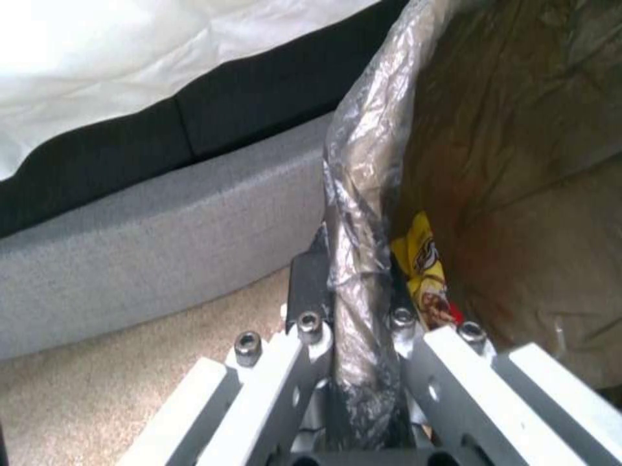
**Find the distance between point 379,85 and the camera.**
11.6 centimetres.

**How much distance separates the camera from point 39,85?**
23.4 centimetres.

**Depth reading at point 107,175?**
36.6 centimetres.

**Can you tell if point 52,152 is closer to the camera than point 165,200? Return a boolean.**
True

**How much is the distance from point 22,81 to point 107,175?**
14.6 centimetres.

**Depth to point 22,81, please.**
22.6 centimetres.

